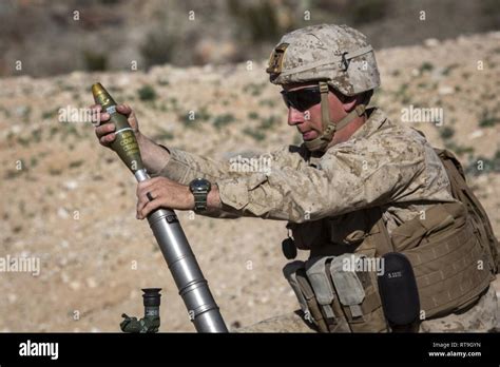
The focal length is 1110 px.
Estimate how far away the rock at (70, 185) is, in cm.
1214.8
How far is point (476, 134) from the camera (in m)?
12.293
